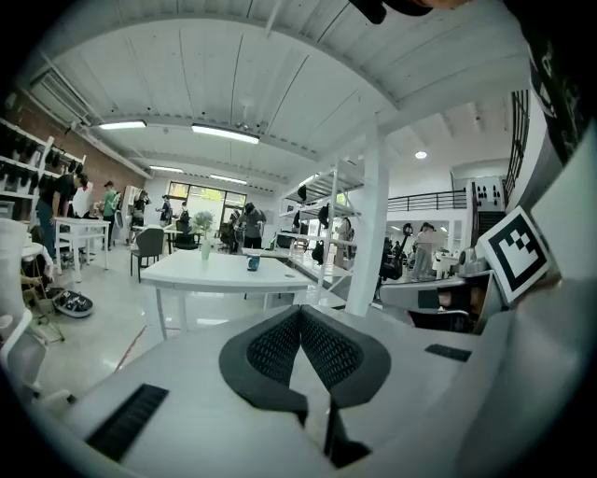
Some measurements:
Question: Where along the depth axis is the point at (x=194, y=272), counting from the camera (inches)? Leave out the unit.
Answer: 28.2

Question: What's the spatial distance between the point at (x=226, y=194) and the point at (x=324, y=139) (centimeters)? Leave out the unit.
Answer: 534.1

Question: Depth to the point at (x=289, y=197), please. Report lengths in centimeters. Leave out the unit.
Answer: 402.6

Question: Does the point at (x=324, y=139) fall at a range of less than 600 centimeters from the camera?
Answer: yes

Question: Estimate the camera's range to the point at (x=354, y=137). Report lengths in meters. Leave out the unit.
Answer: 2.674

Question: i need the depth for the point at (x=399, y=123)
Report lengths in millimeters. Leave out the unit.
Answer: 1814

